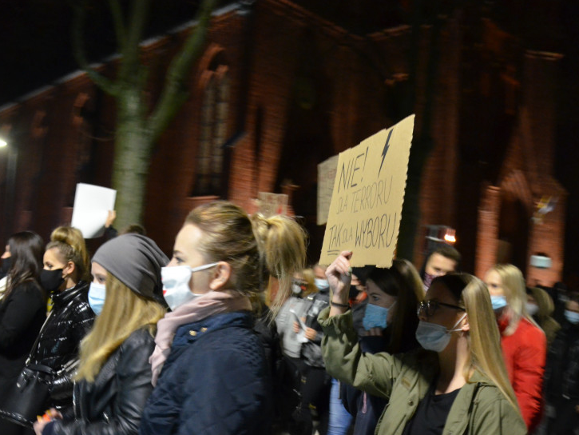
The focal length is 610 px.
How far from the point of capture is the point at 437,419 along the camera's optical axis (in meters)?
2.63

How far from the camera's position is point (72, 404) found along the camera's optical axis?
340cm

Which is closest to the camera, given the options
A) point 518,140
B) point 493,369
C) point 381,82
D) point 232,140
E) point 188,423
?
point 188,423

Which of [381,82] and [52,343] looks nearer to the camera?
[52,343]

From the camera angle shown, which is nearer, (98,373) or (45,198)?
(98,373)

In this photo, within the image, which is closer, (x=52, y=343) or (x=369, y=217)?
(x=369, y=217)

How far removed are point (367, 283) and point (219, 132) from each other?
14.9m

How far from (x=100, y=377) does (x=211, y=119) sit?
1653 cm

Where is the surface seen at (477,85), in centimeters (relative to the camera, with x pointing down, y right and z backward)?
(-491, 703, -2334)

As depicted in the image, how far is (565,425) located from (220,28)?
15.3 m

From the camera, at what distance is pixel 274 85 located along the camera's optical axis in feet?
59.7

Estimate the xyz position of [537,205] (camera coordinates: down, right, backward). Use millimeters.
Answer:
(-484, 9871, -24915)

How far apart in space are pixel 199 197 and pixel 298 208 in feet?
10.5

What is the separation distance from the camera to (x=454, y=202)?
66.8ft

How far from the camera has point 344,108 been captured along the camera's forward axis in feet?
68.2

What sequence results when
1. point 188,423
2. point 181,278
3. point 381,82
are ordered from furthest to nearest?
point 381,82 → point 181,278 → point 188,423

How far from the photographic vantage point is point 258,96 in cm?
1780

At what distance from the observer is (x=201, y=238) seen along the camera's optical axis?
2146mm

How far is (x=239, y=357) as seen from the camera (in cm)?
186

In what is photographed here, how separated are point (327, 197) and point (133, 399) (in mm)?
3011

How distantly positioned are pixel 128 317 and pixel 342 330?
3.41 feet

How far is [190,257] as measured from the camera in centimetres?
215

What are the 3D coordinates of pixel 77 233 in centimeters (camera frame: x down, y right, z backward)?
(12, -159, -449)
